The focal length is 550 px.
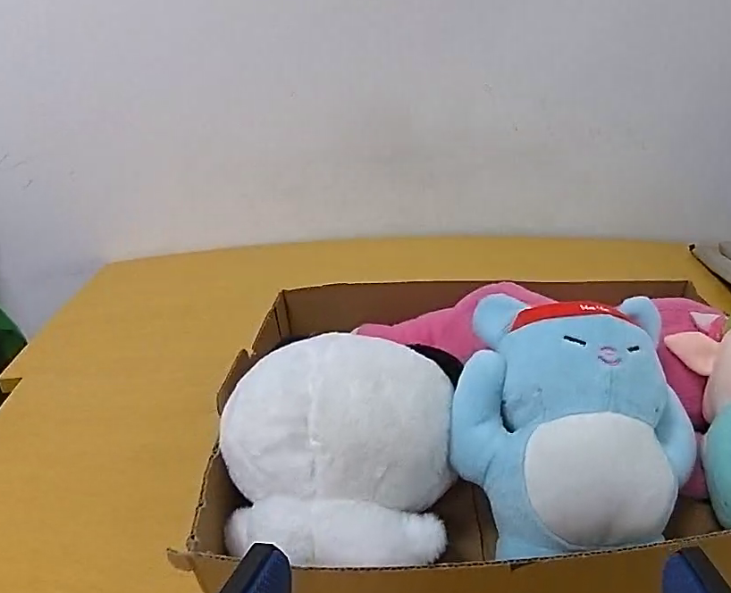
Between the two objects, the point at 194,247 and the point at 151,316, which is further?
the point at 194,247

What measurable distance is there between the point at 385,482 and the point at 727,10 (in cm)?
98.6

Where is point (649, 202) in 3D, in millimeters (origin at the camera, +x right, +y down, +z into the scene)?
(511, -193, 915)

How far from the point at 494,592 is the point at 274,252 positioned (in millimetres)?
760

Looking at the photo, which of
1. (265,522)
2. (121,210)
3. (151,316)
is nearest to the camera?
(265,522)

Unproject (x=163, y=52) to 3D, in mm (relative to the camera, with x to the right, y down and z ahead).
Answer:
(-357, -422, 829)

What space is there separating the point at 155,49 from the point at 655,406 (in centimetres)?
90.7

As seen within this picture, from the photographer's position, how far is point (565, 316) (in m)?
0.338

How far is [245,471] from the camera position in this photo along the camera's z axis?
0.319 metres

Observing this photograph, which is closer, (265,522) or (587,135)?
(265,522)

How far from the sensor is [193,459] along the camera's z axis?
0.471 meters

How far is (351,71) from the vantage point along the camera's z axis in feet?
2.789

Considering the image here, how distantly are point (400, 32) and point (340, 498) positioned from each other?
0.751 meters

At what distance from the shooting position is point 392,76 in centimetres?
85.1

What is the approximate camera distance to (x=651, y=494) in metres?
0.278

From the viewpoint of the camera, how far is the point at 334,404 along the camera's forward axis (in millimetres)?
309

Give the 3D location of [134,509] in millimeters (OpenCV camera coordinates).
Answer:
(-205, 168, 416)

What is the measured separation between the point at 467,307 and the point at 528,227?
1.813ft

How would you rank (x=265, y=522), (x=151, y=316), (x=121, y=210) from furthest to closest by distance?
(x=121, y=210)
(x=151, y=316)
(x=265, y=522)

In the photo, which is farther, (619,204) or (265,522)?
(619,204)

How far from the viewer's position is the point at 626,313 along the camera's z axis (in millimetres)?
357

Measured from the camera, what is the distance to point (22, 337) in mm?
1074

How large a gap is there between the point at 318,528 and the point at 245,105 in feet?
2.499
